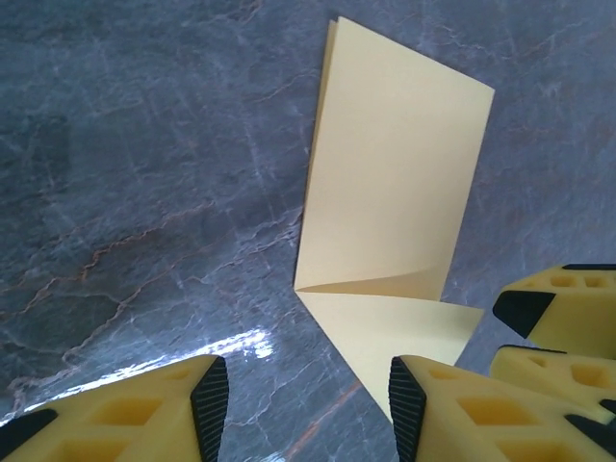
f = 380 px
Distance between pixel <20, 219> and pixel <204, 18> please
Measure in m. 0.072m
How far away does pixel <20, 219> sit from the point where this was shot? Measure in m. 0.089m
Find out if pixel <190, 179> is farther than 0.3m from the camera No
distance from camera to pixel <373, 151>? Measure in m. 0.157m
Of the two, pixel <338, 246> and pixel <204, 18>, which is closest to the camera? Pixel <204, 18>
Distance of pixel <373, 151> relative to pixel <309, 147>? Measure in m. 0.034m
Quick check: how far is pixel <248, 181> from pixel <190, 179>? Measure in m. 0.020m
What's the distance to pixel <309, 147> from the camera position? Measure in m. 0.137m
